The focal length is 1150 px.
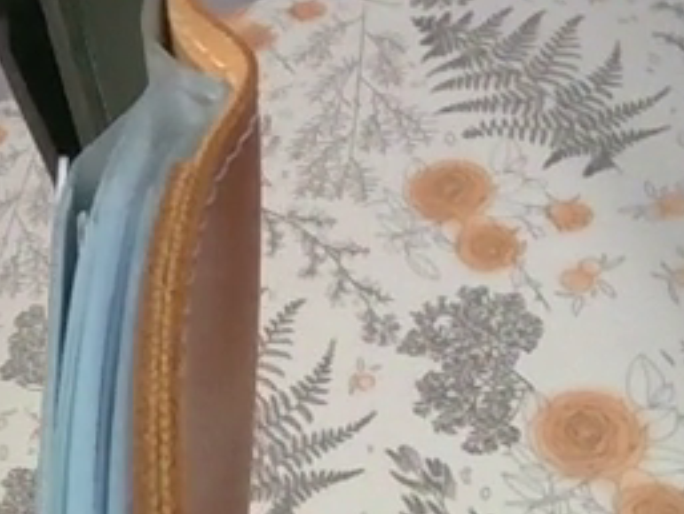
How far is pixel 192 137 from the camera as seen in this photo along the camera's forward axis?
0.319 feet

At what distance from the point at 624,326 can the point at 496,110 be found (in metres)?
0.146

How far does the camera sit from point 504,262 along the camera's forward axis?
54.4 centimetres

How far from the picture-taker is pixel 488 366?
508mm

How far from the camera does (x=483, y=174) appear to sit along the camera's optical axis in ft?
1.903

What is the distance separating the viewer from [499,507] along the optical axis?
0.464m

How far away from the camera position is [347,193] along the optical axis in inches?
23.10

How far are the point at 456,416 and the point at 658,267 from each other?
0.113 meters

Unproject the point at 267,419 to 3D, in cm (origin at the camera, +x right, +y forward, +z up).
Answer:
(-3.4, 50.4, -7.0)

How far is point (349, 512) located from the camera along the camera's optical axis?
1.543 feet

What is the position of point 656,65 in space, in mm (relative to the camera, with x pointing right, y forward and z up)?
(152, 612, 97)

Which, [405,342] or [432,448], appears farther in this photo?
[405,342]

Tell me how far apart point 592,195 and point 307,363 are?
155 millimetres

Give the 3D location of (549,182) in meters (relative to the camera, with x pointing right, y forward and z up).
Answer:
(0.094, 0.571, 0.036)

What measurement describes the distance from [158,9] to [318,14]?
576 mm

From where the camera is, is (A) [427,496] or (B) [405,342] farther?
(B) [405,342]

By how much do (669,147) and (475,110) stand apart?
9.4 centimetres

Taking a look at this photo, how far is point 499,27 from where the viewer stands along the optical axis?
0.650 metres

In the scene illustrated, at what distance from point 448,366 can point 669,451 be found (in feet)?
0.297

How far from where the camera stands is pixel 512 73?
2.050 ft
